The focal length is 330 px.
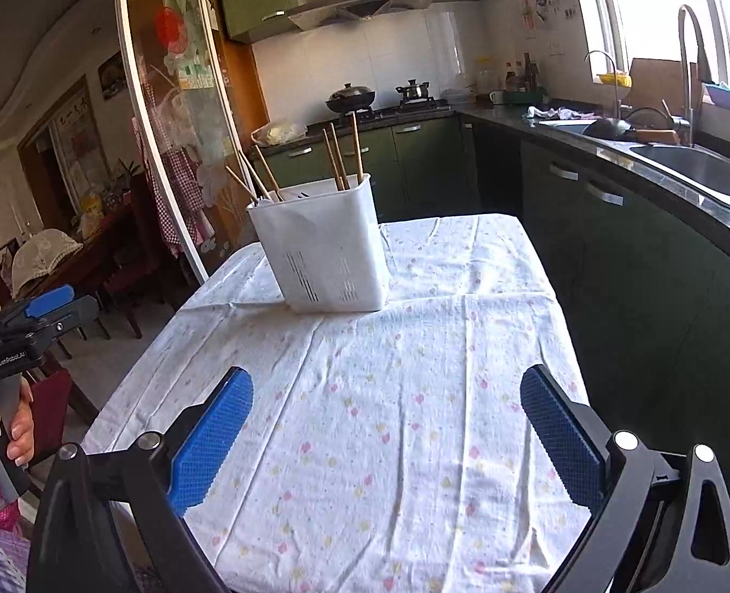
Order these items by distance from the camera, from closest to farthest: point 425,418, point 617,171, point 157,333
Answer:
point 425,418 → point 617,171 → point 157,333

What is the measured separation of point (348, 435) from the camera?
27.2cm

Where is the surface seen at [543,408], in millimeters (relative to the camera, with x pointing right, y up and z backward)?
(56, -37, -90)

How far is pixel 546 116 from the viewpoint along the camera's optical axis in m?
0.975

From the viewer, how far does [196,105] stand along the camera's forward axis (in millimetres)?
1289

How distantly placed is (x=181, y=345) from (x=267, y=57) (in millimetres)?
2365

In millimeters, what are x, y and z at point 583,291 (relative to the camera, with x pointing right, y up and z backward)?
(571, 8, -732)

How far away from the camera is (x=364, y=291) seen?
39.2 centimetres

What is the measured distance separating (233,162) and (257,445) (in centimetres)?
177.8

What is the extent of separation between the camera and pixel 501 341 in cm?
31.8

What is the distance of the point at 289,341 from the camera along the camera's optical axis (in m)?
0.397

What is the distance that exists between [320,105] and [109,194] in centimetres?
174.8

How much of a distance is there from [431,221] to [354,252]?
0.279 meters

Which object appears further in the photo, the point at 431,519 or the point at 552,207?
the point at 552,207

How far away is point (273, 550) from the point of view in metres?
0.190

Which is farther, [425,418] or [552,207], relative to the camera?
[552,207]

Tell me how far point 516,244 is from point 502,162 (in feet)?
2.934

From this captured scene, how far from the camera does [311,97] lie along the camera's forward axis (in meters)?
2.075

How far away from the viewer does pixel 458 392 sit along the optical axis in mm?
282

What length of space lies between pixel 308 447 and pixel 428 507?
0.118 metres

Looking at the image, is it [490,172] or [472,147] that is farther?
[472,147]

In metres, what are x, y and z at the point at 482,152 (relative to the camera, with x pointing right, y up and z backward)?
(0.553, 0.679, -1.391)

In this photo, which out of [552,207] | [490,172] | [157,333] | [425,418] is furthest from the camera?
[157,333]
